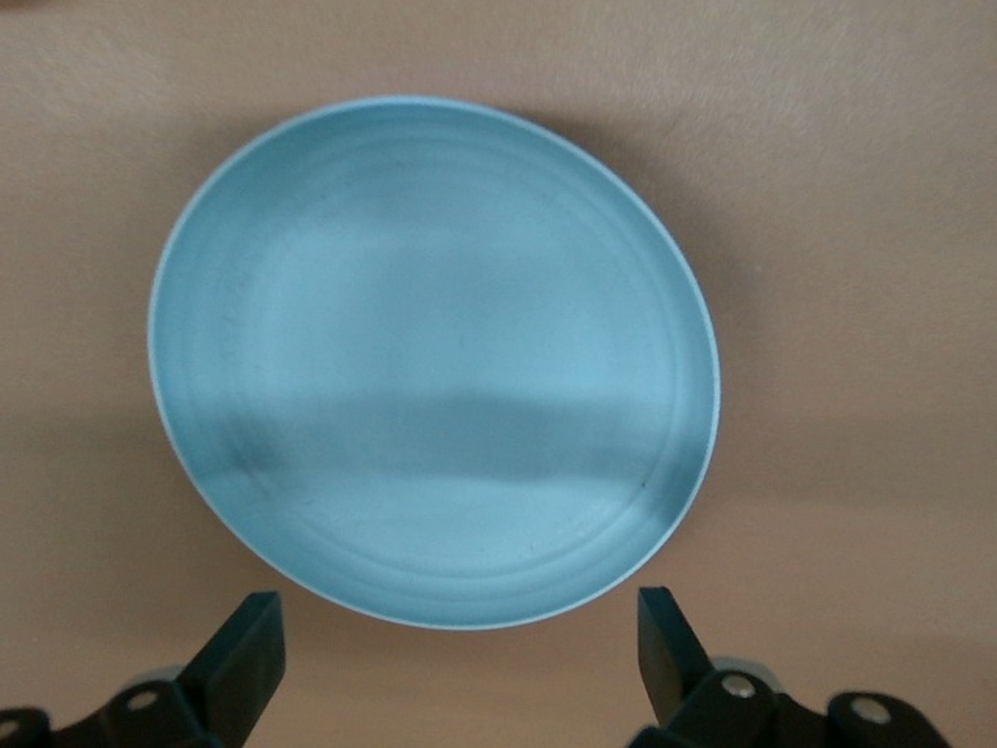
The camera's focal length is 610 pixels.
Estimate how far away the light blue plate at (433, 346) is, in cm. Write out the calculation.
True size ≈ 19.9 cm
Opposite edges: (159, 271), (709, 454)
Apparent size = √((709 - 159)² + (454 - 271)²) = 580 px
Distance from the camera = focal length · true size / apparent size = 610 · 19.9 / 580 = 20.9 cm
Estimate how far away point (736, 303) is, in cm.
20.7
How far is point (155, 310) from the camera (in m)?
0.212
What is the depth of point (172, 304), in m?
0.215
